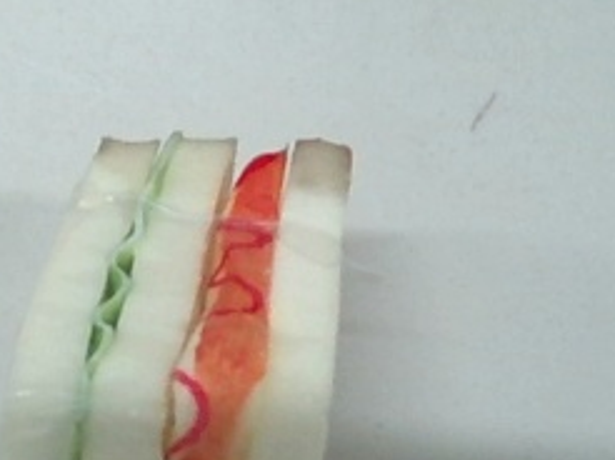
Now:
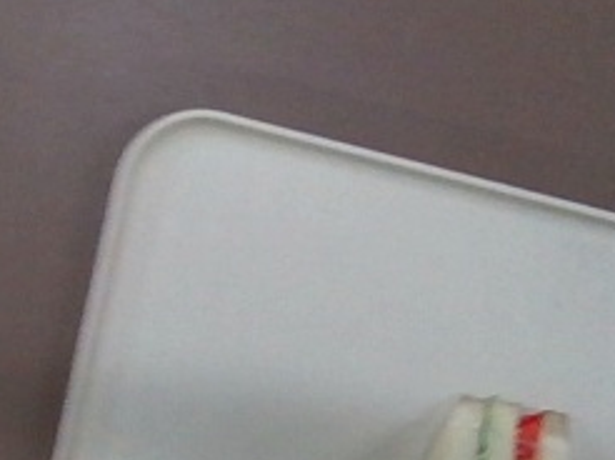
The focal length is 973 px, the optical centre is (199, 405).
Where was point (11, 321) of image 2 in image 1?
out of view
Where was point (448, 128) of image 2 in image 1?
out of view
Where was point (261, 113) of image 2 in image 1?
out of view
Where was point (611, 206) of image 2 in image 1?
out of view
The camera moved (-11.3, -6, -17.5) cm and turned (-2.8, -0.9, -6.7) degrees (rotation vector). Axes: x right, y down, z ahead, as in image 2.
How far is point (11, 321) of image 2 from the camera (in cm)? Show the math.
Match in image 1: out of view, so can't triangulate
Estimated depth ~ 40.7 cm
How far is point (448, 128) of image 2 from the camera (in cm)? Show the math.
Match in image 1: out of view, so can't triangulate
Estimated depth ~ 38.5 cm
